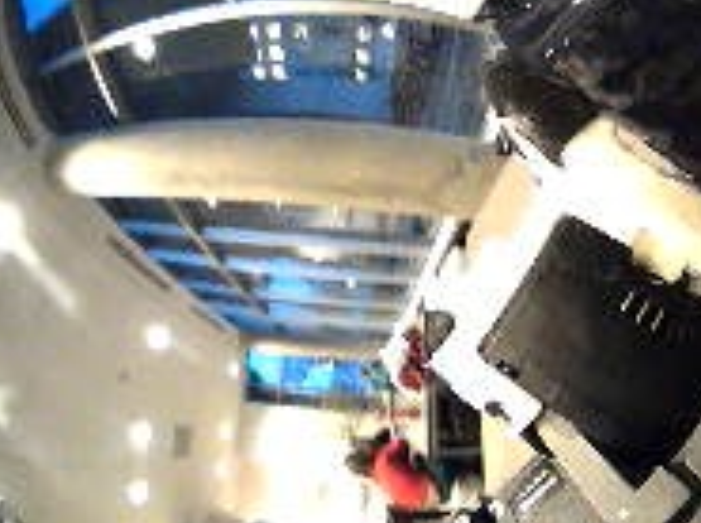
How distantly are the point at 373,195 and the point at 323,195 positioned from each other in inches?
12.57

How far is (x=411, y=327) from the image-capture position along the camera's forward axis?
6.755ft

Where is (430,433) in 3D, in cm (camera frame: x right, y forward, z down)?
(41.4, 146.2, 100.3)

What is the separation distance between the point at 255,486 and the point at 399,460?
5216mm

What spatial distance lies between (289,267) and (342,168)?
3.059 metres

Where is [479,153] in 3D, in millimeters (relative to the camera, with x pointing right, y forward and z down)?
(787, 1602, -687)

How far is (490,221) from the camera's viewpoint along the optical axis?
82.9 centimetres

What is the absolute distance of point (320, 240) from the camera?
12.310 ft

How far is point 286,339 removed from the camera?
21.553 ft

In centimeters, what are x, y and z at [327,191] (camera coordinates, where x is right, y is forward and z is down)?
(-15.3, 181.3, -44.1)

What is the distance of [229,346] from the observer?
6436mm

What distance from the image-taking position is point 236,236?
3.852 m

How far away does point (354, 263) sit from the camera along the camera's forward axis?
14.653 feet

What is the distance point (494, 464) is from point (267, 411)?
7102 millimetres

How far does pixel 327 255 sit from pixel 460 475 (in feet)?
11.033

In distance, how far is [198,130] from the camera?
180.7cm

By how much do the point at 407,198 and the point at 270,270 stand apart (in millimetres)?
3346

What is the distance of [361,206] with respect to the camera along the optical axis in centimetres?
190.4
